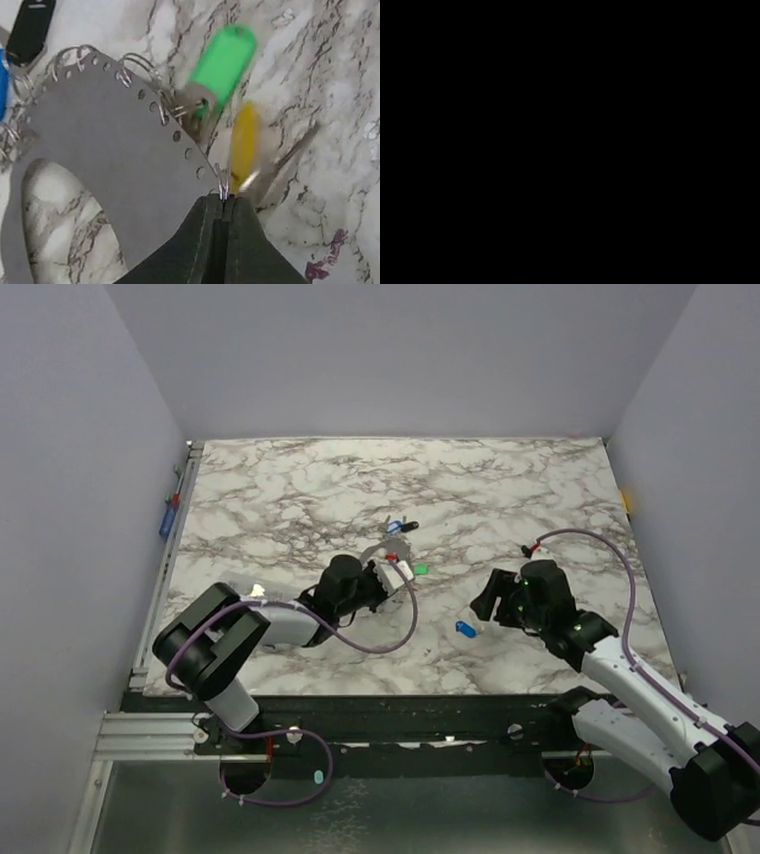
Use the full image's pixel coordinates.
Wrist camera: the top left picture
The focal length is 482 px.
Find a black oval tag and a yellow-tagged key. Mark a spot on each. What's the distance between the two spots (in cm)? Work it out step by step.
Black oval tag: at (31, 25), depth ≈ 26.5 cm
Yellow-tagged key: at (244, 141), depth ≈ 21.0 cm
Offset across the image ≈ 13.6 cm
Depth offset = 26.5 - 21.0 = 5.5 cm
Distance = sqrt(offset across the image^2 + depth offset^2) = sqrt(13.6^2 + 5.5^2) = 14.7 cm
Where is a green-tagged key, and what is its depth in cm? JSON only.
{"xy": [222, 60], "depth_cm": 22.1}
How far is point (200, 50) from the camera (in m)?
0.232
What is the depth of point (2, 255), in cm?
22.8
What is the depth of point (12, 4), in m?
0.278
